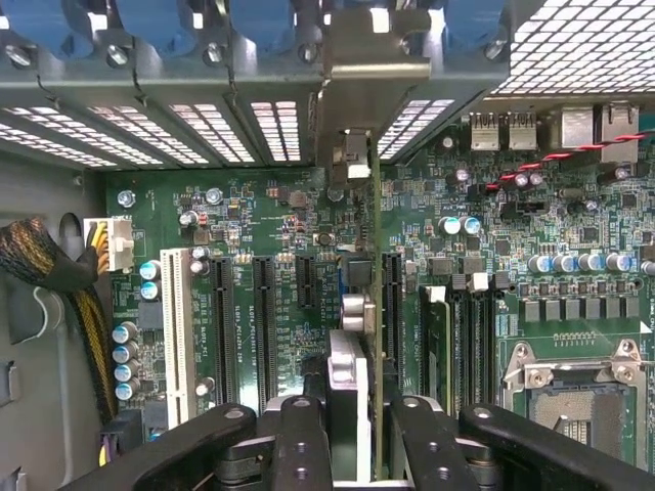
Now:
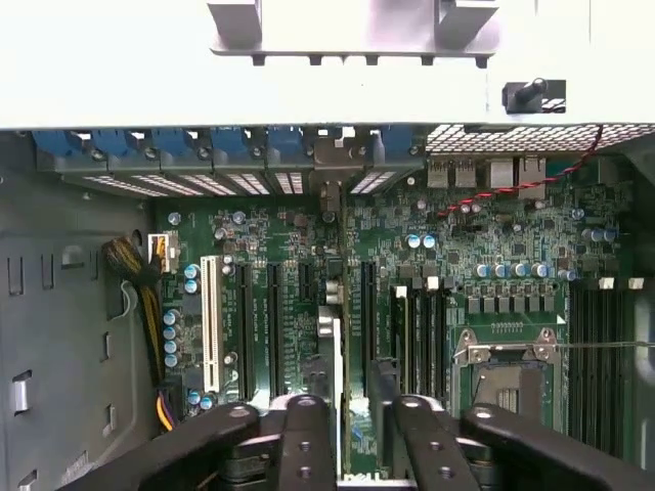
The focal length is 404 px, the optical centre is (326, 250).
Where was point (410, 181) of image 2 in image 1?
[447, 143]
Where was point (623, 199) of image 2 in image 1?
out of view
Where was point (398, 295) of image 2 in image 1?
[433, 298]
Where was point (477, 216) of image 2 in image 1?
[534, 191]
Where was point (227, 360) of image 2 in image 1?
[200, 390]
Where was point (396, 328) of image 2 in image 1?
[429, 343]
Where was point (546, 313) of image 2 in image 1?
[626, 320]
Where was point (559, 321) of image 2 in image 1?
[643, 330]
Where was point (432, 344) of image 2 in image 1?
[476, 362]
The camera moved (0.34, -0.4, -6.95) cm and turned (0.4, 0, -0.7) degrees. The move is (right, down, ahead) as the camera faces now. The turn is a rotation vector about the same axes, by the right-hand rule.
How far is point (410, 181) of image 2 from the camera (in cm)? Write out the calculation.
Match in image 1: (447, 143)
Lens distortion: small
With the camera's turn undone = (447, 143) rotated by (-0.4, 0, 0.7) degrees = (448, 147)
Shift in x = 448 - 410 = 38 px
Pixels from centre = 448 - 326 = 122 px
Depth = (focal length · move right - pixels from centre · move ahead) / shift = (404 · 0.34 - 122 · (-6.95)) / 38 = (137.36 - (-847.9)) / 38 = 985.26 / 38 = 25.9 cm
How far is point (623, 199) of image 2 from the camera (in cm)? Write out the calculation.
Match in image 1: out of view, so can't triangulate
Depth ≈ 27.6 cm
